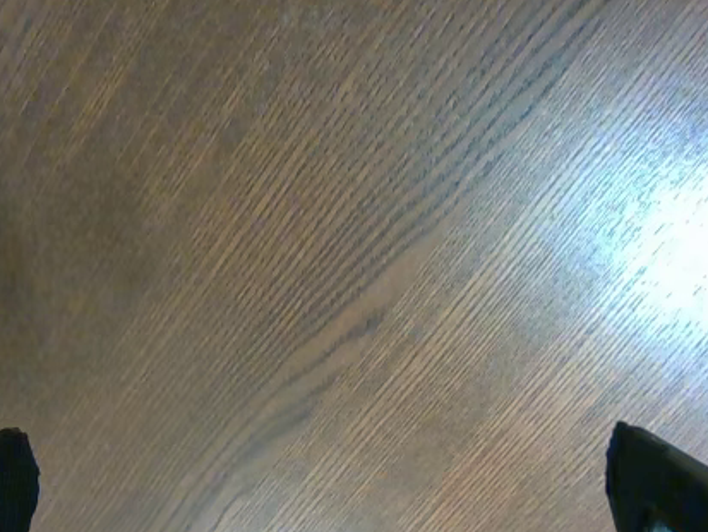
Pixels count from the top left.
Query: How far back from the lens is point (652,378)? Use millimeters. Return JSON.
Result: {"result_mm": 245}
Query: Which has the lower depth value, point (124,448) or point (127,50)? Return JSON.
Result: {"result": "point (127,50)"}
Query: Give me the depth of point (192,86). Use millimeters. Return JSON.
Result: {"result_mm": 201}
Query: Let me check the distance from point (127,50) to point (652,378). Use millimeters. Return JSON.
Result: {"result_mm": 247}
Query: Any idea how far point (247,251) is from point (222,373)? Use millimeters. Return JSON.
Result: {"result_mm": 53}
